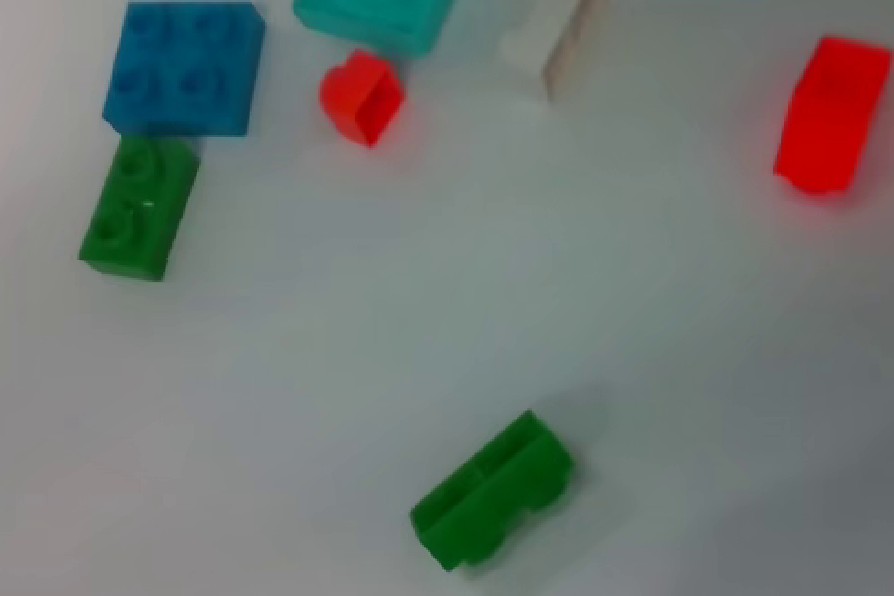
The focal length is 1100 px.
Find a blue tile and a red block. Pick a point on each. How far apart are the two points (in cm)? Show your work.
Blue tile: at (189, 55), depth ≈ 26.5 cm
Red block: at (838, 92), depth ≈ 22.7 cm
Offset in the image plane ≈ 14.5 cm
Depth offset = 26.5 - 22.7 = 3.8 cm
Straight-line distance = √(offset in the image plane² + depth offset²) = √(14.5² + 3.8²) = 15.0 cm
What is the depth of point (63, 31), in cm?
28.4
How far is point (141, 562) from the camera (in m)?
0.229
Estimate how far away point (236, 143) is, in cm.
26.4
